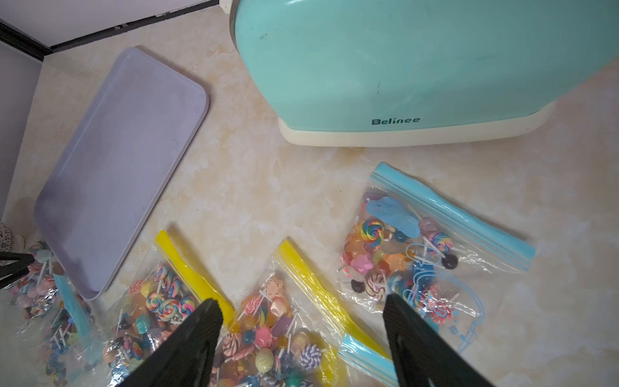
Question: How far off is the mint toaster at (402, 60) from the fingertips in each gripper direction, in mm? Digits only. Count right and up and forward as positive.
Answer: (63, 94, 98)

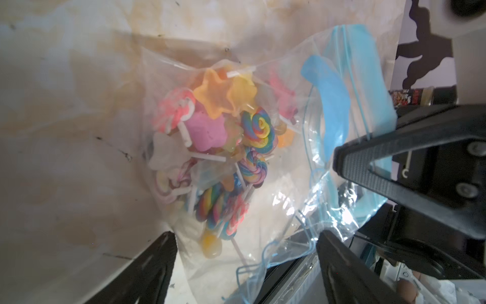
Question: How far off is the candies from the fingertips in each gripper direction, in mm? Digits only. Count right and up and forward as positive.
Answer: (-18, 53, 24)

